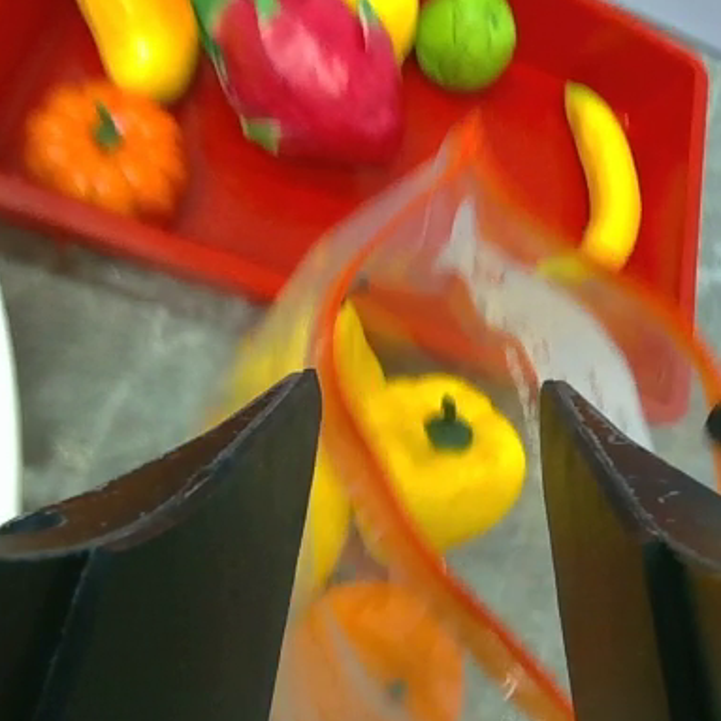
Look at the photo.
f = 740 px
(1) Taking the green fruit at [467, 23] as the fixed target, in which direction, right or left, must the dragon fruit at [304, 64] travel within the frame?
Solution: right
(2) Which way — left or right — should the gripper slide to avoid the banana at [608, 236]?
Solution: left
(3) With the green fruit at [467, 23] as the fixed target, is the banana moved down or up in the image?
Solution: up
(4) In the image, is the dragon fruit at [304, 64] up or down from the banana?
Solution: up
